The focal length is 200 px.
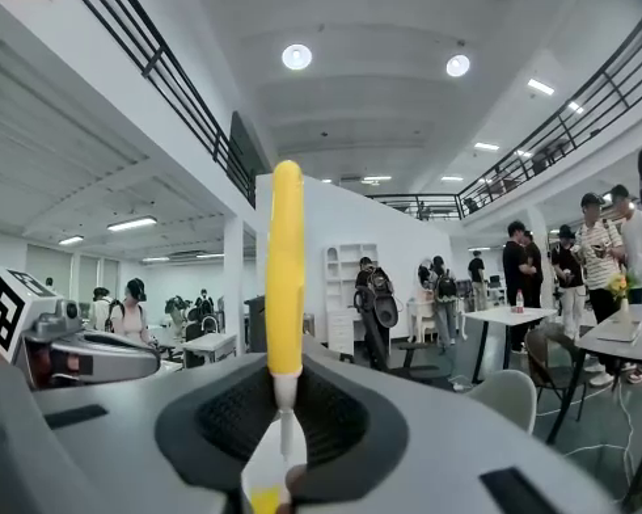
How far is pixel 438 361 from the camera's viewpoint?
243.3 cm

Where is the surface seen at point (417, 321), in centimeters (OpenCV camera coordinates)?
(165.5, 108.9, 319.1)

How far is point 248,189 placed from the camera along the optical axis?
156.48 inches

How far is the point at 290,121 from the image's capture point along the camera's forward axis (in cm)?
468.5

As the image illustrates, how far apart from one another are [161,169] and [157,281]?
181.11 inches

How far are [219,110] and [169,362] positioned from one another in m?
4.016

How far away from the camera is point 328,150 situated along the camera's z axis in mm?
5989

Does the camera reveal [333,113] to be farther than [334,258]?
Yes

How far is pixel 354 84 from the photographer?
12.582ft

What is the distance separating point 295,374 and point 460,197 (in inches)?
272.07

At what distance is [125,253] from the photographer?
436.6 cm

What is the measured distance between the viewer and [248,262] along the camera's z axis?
15.747ft

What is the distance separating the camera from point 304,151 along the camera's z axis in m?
5.933

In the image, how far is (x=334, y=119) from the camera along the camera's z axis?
4872 mm

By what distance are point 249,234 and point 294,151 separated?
3.509 metres

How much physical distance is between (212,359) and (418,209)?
18.966 ft

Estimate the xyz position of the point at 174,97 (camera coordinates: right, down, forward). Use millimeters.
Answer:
(-1626, -1888, 1547)

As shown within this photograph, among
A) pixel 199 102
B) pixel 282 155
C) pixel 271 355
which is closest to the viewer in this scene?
pixel 271 355

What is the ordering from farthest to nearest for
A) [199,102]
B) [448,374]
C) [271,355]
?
[199,102] > [448,374] > [271,355]

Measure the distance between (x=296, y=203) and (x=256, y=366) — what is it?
0.071m

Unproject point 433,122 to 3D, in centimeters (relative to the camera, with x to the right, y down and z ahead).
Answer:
(339.0, -387.9, 489.7)

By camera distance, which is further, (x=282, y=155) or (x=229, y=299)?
(x=282, y=155)

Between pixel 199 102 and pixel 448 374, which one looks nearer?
pixel 448 374
